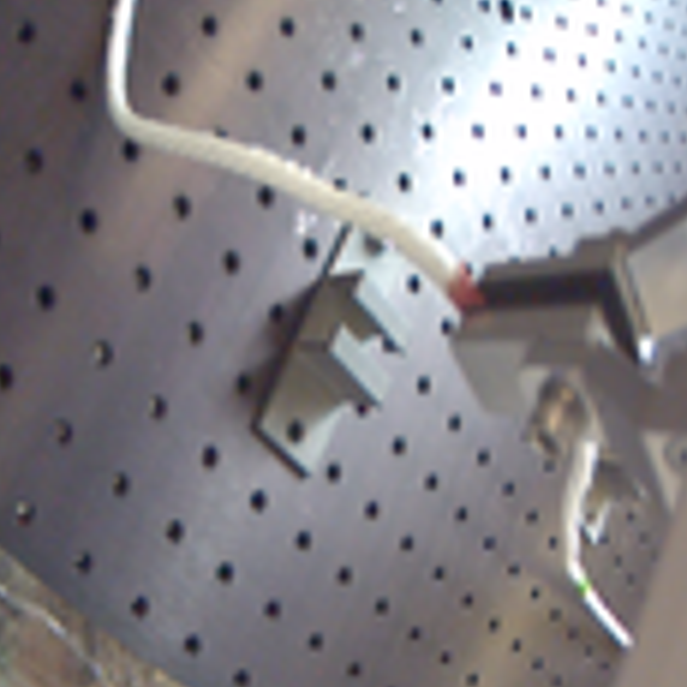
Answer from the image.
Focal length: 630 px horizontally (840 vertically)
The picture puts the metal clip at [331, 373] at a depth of 9.4 inches.
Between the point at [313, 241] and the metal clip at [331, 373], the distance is 1.7 inches.
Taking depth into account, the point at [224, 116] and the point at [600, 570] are 11.9 inches apart.
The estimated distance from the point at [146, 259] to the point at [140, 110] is 1.6 inches.
